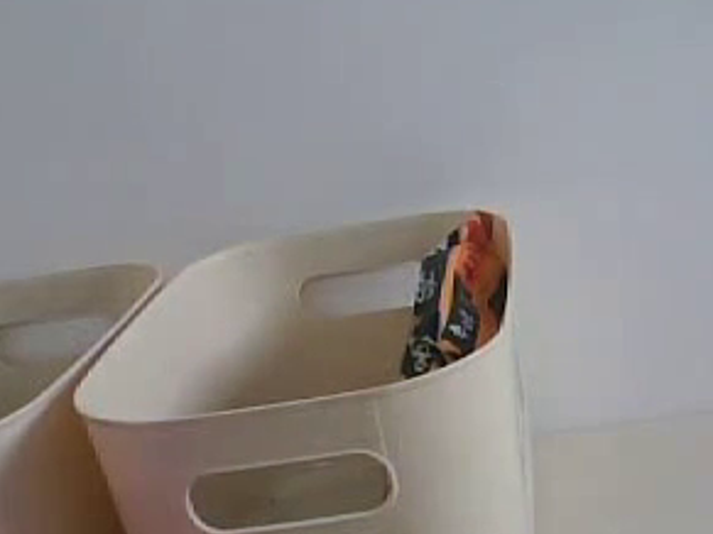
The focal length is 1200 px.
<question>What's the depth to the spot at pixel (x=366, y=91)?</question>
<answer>I'd estimate 0.643 meters.</answer>
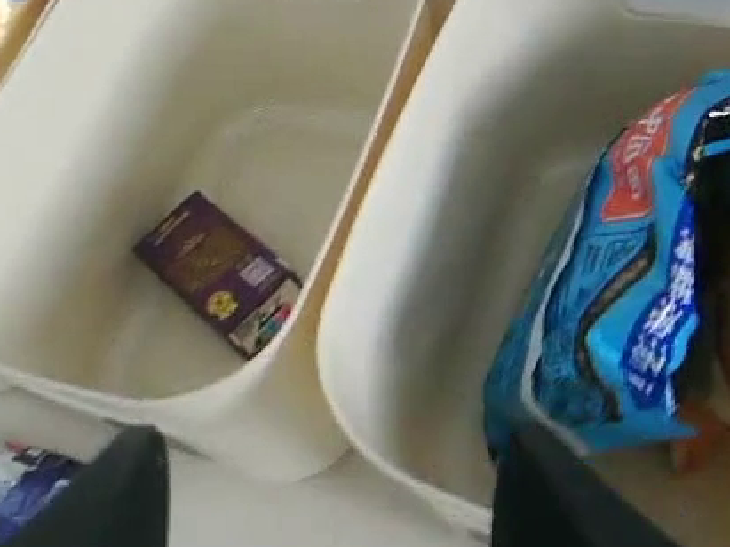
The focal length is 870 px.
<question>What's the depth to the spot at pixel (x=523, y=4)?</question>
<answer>I'd estimate 0.366 meters.</answer>
